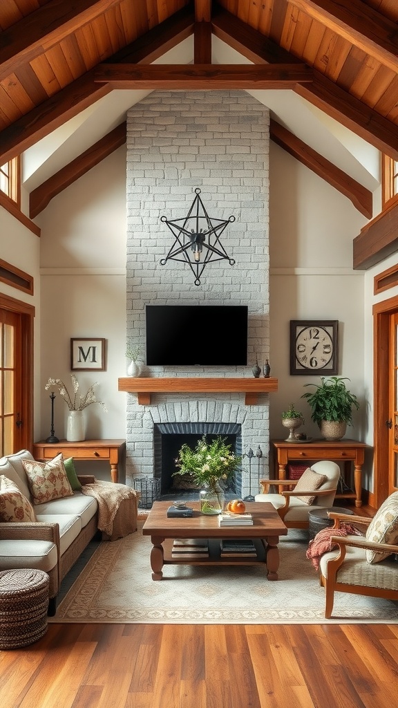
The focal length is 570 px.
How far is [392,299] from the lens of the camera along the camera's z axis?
19.0 feet

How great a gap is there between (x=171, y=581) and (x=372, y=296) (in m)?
3.95

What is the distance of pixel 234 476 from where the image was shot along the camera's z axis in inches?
261

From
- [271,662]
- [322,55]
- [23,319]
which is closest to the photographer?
[271,662]

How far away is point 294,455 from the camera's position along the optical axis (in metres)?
6.21

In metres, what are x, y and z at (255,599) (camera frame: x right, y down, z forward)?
(0.37, 1.60, 3.72)

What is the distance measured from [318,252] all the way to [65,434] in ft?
12.1

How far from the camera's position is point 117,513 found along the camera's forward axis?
5031mm

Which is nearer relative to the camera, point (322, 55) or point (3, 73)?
point (3, 73)

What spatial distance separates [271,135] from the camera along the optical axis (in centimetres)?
666

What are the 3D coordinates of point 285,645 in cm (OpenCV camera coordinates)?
(47, 158, 310)

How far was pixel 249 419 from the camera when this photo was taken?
643cm

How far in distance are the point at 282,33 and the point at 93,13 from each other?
1.66 m

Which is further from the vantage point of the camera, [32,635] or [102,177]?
[102,177]

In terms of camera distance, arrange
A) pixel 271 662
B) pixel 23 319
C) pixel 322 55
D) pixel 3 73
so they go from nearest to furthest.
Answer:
pixel 271 662, pixel 3 73, pixel 322 55, pixel 23 319

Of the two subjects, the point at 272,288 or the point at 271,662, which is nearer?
the point at 271,662

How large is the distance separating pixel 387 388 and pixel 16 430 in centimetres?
403

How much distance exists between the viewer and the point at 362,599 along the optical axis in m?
3.77

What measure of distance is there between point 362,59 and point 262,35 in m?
1.11

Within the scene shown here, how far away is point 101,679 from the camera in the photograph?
2756 mm

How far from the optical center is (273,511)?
4.56 meters

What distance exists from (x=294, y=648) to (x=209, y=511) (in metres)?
1.48

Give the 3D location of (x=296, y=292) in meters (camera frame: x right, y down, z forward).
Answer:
(1.15, -0.74, 6.79)
